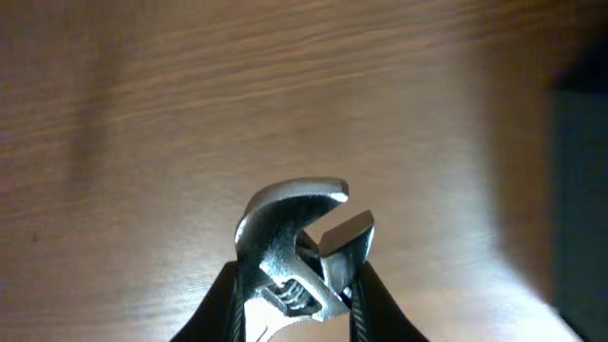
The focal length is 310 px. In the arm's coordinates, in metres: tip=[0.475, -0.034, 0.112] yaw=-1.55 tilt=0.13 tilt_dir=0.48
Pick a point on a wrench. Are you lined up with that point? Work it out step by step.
Wrench: at (289, 218)
Where the gripper would land: (301, 280)
Offset right in the image ≈ -0.004 m
Offset up in the image ≈ 0.022 m
Image right, in the arm's axes = (cos(yaw), sin(yaw)) = (cos(-1.55), sin(-1.55)) = (0.021, -1.000)
Image up, in the arm's axes = (-sin(yaw), cos(yaw)) = (1.000, 0.021)
Move = offset right * image right + offset up * image up = -0.004 * (0.021, -1.000) + 0.022 * (1.000, 0.021) = (0.022, 0.004) m
Goal = tip + move = (0.475, -0.034) + (0.022, 0.004) = (0.497, -0.030) m
Length of the move = sqrt(0.022^2 + 0.004^2) = 0.022 m
Lined up (within 0.02 m)? 0.022 >= 0.02, so no
